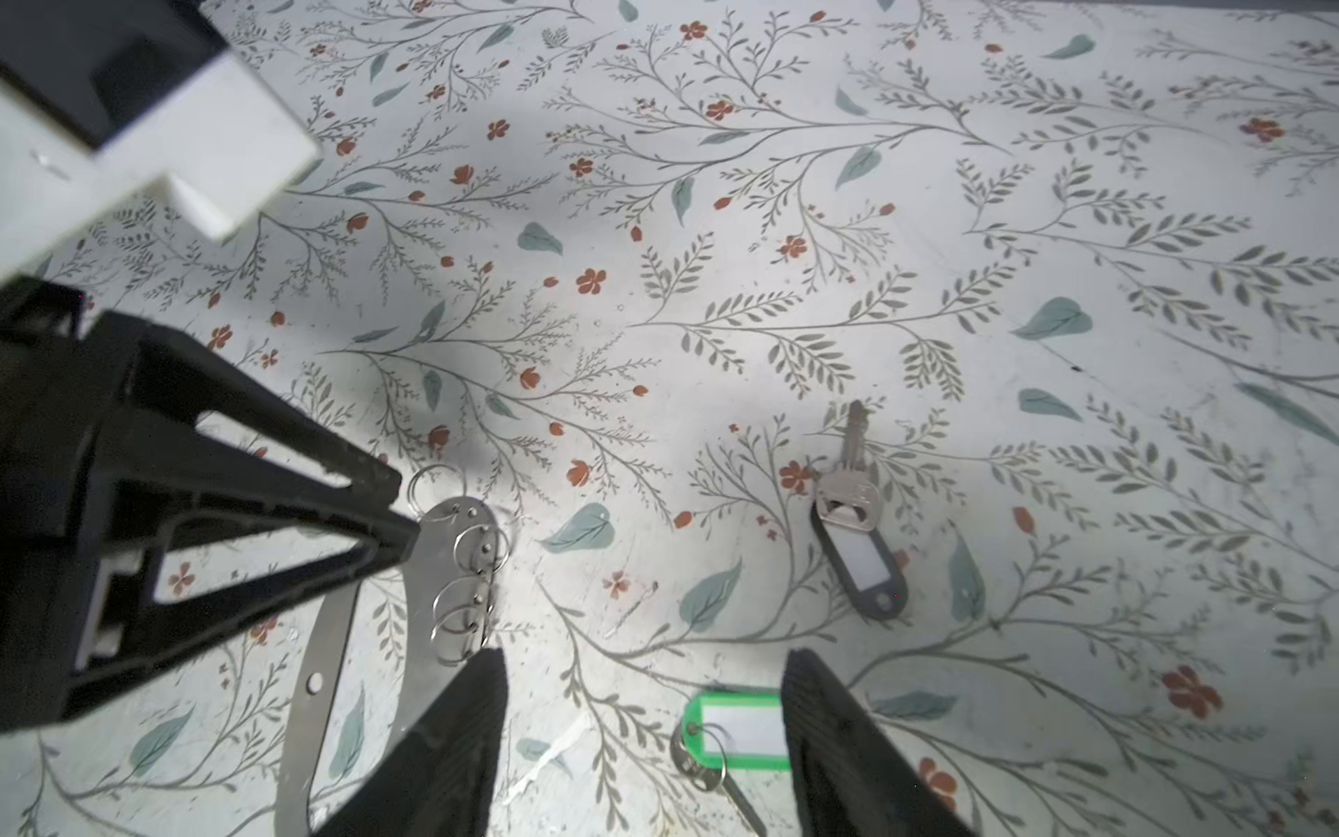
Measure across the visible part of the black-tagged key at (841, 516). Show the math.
Actual span ≈ 2.8 cm
Opposite edges: (811, 523), (880, 508)
Span in the image = √((880 − 811)² + (523 − 508)²) = 71 px
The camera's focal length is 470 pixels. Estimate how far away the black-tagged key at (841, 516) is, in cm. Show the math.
Depth = focal length × actual span / span in the image = 470 × 2.8 / 71 = 18.5 cm
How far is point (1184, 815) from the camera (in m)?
0.14
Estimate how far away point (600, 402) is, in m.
0.23
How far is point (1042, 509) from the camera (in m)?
0.18
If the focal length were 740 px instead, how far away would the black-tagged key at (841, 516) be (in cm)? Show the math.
Depth = focal length × actual span / span in the image = 740 × 2.8 / 71 = 29.2 cm
